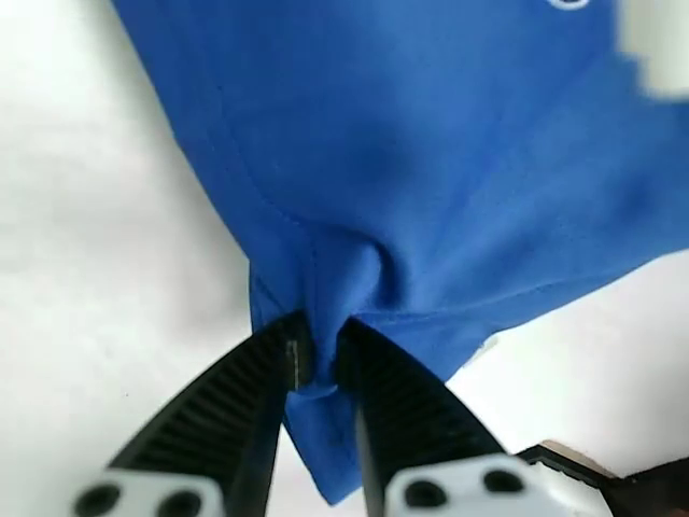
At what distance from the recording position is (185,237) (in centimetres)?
15.7

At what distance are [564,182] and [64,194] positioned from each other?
6.03 inches

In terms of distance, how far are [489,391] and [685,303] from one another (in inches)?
3.21

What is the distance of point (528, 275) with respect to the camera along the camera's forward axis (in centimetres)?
16.1

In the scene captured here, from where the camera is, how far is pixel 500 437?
222 millimetres

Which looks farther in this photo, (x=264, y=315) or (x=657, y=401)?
(x=657, y=401)

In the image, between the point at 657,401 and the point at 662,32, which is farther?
the point at 657,401

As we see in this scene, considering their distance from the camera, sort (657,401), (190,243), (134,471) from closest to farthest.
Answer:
(134,471) → (190,243) → (657,401)

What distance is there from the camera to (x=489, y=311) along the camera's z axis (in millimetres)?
172

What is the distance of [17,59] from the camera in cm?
12.7

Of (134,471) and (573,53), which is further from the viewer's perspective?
(573,53)

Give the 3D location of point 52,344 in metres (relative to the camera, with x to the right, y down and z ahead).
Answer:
(-0.106, 0.031, 0.177)

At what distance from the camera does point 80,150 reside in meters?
0.140

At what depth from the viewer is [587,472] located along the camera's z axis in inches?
9.38

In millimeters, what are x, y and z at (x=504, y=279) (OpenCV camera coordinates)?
(53, 7, 160)

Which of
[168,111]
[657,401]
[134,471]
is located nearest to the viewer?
[134,471]

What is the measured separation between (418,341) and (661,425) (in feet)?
0.454

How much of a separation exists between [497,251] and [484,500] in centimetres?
9.8

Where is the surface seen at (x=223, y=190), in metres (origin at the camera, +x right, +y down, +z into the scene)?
(-0.035, -0.020, 0.141)

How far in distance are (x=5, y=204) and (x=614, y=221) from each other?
190 mm

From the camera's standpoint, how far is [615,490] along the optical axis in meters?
0.244

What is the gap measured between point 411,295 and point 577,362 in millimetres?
93

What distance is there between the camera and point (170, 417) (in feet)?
0.296
